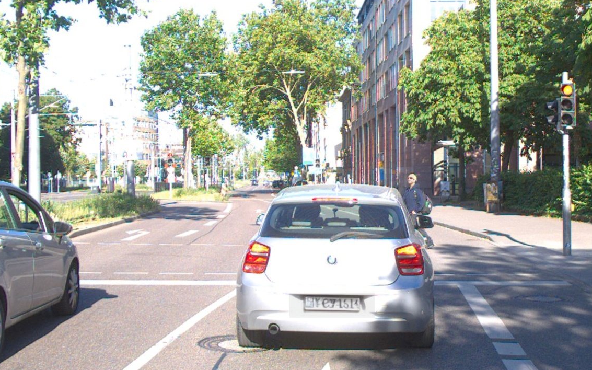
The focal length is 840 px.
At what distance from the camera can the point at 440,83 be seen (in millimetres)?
37837

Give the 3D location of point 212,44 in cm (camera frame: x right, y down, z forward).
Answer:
(-598, -964, 6133)

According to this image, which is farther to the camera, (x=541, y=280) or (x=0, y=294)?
(x=541, y=280)

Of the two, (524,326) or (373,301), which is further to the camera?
(524,326)

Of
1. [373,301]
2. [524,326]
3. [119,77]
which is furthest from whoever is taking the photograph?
[119,77]

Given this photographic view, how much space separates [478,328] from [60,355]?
3.98m

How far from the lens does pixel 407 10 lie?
6334cm

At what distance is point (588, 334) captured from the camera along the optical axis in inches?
318

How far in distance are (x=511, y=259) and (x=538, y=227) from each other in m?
7.94

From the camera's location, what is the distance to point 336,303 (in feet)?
23.1

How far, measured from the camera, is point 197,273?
13.5m

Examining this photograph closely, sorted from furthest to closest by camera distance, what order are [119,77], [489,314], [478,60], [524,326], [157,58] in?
[157,58] > [119,77] > [478,60] > [489,314] > [524,326]

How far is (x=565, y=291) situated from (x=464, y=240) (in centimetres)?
971

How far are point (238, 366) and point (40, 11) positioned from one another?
15760 mm

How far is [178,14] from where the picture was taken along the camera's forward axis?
6374 centimetres

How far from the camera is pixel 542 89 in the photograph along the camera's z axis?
31.4m

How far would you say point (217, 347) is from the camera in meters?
7.34

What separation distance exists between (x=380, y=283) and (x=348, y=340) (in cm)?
103

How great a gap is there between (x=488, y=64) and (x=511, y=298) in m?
28.7

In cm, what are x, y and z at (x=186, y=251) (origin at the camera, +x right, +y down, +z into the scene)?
(-227, 131, 1769)

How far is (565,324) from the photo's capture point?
8645 mm

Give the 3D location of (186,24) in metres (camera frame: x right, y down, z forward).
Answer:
(-8.11, -11.35, 63.23)

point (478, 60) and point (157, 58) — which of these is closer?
point (478, 60)
